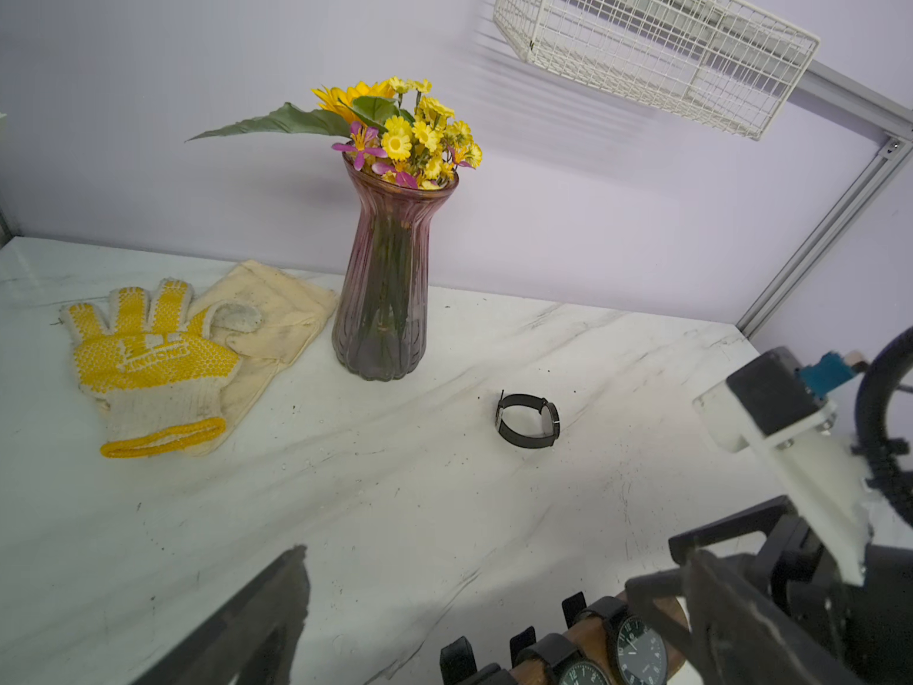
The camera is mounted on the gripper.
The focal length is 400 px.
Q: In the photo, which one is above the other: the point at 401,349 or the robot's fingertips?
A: The point at 401,349
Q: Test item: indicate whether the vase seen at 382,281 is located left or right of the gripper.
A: Left
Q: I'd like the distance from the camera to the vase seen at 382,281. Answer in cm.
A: 37.9 cm
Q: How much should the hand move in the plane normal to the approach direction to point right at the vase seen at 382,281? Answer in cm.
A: Left: 11.3 cm / down: 3.0 cm
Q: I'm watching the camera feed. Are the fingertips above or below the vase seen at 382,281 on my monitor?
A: Below
